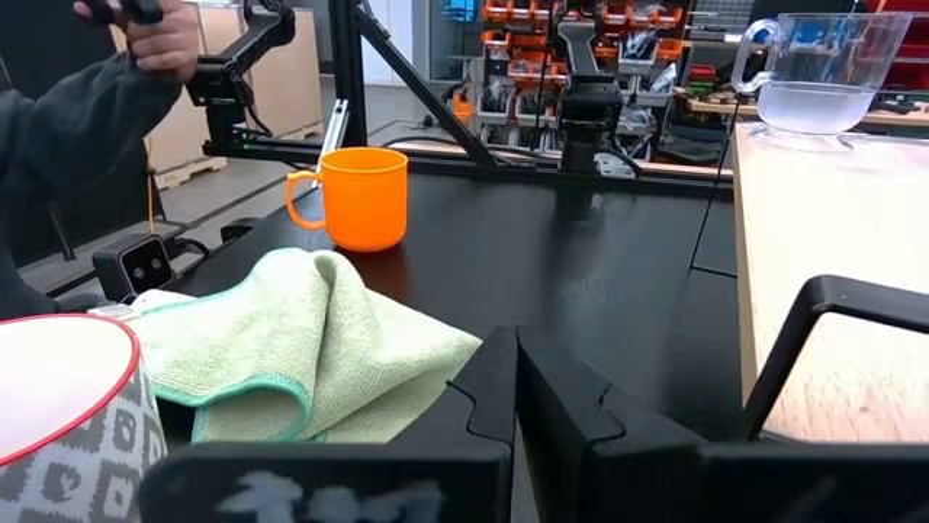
For the green cloth @ (291,349) to come late in a sideways sweep across the picture, which side should the sweep start on, left or right? Right.
Mirror this picture across its vertical midline: is the green cloth @ (291,349) now left or right of centre? Right.
